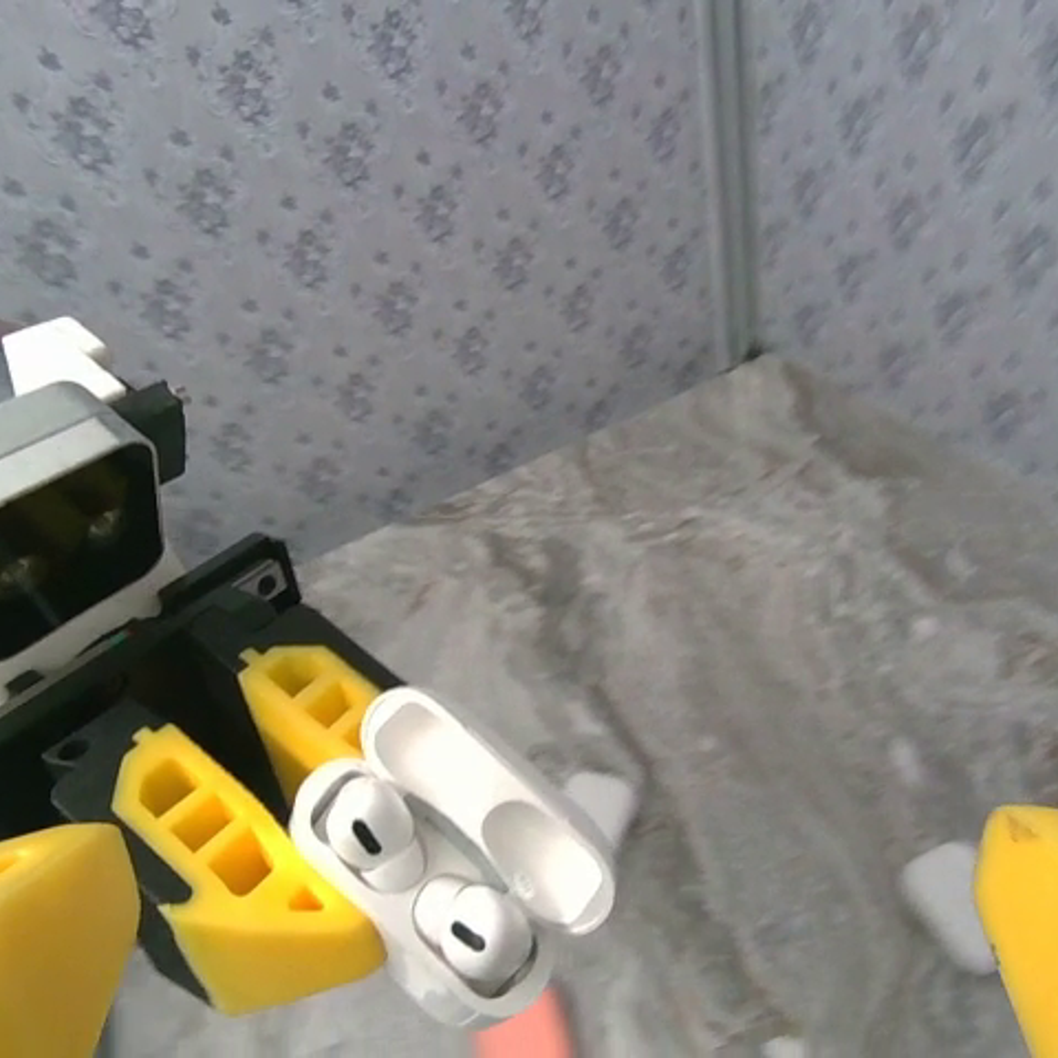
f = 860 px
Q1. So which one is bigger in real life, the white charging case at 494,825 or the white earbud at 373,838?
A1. the white charging case

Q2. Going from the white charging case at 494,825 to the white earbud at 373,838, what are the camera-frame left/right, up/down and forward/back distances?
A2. 2.2cm to the left, 0.1cm down, 0.5cm back

